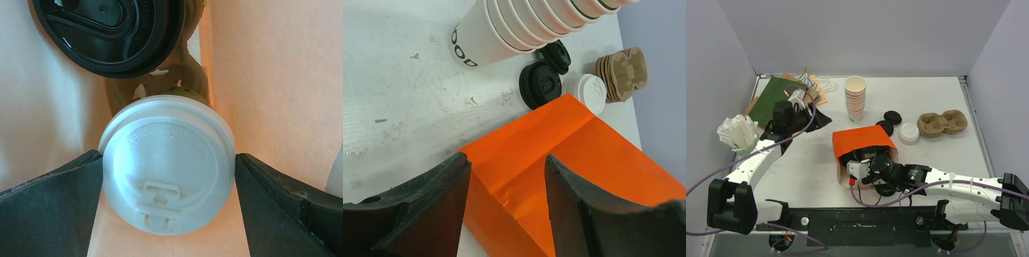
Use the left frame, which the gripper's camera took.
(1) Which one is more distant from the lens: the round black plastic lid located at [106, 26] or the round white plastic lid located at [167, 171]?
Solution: The more distant is the round black plastic lid.
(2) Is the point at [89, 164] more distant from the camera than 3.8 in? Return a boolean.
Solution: True
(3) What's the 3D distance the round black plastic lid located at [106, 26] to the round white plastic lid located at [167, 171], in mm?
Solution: Best guess: 107 mm.
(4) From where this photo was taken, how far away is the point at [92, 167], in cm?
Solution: About 12.5 cm from the camera.
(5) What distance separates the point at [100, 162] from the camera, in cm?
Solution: Roughly 13.5 cm from the viewpoint.
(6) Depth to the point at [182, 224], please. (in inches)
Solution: Close to 5.7 in.
